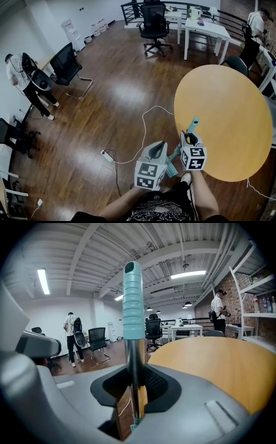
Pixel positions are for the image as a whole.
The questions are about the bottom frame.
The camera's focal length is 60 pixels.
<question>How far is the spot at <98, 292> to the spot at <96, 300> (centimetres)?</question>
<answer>46.6 centimetres</answer>
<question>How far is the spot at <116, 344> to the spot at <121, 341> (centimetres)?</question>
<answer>40.8 centimetres</answer>
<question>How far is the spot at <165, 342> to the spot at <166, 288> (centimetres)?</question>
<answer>281.8 centimetres</answer>
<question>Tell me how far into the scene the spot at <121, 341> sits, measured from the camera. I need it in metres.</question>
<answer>3.655 metres</answer>
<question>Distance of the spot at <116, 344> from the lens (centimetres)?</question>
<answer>330.1 centimetres</answer>
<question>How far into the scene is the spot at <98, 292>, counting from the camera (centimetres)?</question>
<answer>279.4 centimetres</answer>
